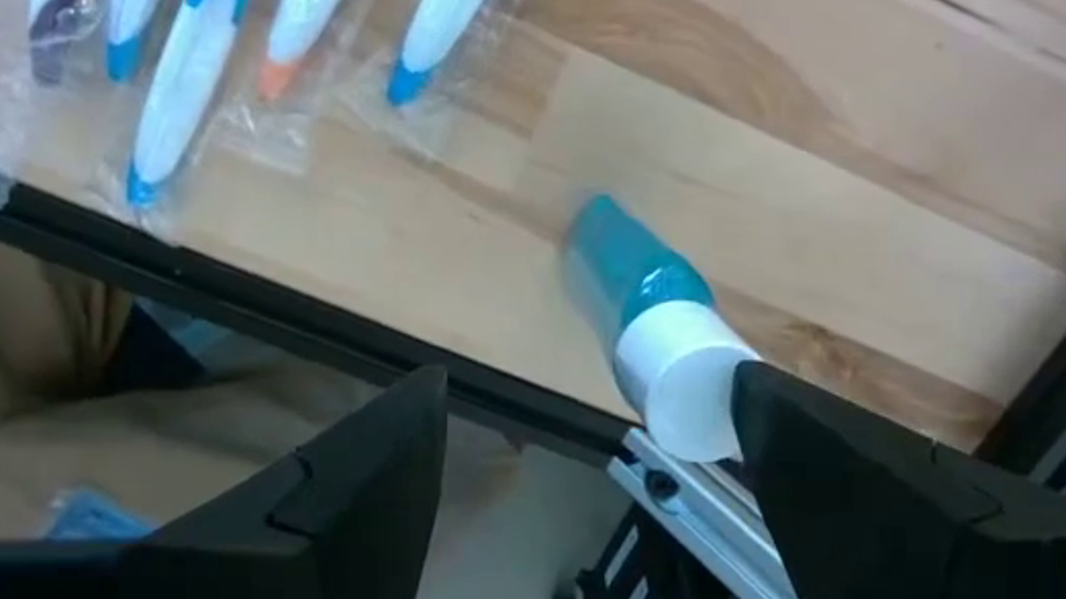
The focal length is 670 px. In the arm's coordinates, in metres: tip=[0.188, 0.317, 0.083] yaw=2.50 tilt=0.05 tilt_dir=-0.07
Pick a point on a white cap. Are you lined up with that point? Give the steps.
White cap: pixel (658, 332)
Where the gripper would land: (598, 303)
Gap right in the picture: about 0.011 m
Gap up in the picture: about 0.004 m
Picture right, in the arm's axes = (cos(yaw), sin(yaw)) = (cos(2.50), sin(2.50)) = (-0.801, 0.598)
Picture up, in the arm's axes = (-sin(yaw), cos(yaw)) = (-0.598, -0.801)
Move = gap right * picture right + gap up * picture up = 0.011 * (-0.801, 0.598) + 0.004 * (-0.598, -0.801) = (-0.011, 0.003) m
New position = tip + move = (0.188, 0.317) + (-0.011, 0.003) = (0.177, 0.320) m
Length of the move = sqrt((-0.011)^2 + 0.003^2) = 0.011 m
Lined up (within 0.02 m)? 0.011 < 0.02, so yes
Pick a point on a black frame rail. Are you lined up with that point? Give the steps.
Black frame rail: pixel (260, 311)
Where the gripper would land: (598, 303)
Gap right in the picture: about -0.103 m
Gap up in the picture: about -0.029 m
Picture right, in the arm's axes = (cos(yaw), sin(yaw)) = (cos(2.50), sin(2.50)) = (-0.801, 0.598)
Picture up, in the arm's axes = (-sin(yaw), cos(yaw)) = (-0.598, -0.801)
Move = gap right * picture right + gap up * picture up = -0.103 * (-0.801, 0.598) + (-0.029) * (-0.598, -0.801) = (0.100, -0.038) m
New position = tip + move = (0.188, 0.317) + (0.100, -0.038) = (0.288, 0.279) m
Length of the move = sqrt(0.100^2 + (-0.038)^2) = 0.107 m
Lined up (within 0.02 m)? 0.107 >= 0.02, so no
